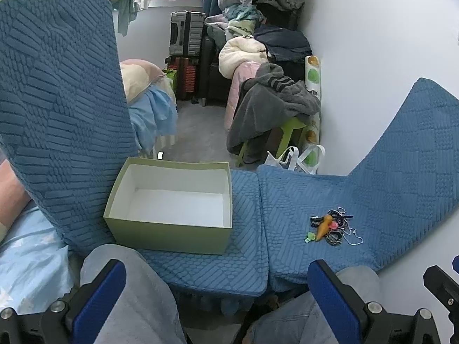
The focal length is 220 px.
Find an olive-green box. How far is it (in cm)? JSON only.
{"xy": [167, 206], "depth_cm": 52.2}
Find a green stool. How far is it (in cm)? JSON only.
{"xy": [293, 123], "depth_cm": 91.0}
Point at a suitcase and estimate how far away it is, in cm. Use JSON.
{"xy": [186, 24], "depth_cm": 124.1}
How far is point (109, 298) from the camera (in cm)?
8.5
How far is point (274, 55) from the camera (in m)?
1.055
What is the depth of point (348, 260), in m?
0.482
